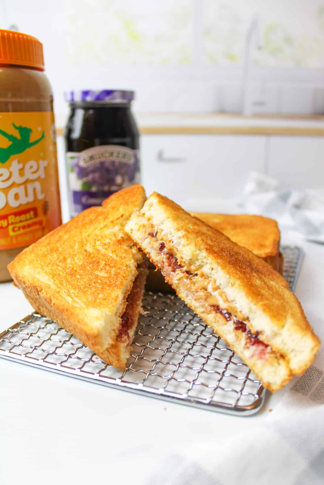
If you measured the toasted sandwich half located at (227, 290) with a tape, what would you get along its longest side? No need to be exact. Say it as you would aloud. One hundred forty-nine millimetres
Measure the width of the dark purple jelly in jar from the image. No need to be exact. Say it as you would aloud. Seventy millimetres
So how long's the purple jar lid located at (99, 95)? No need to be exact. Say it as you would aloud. Sixty-six millimetres
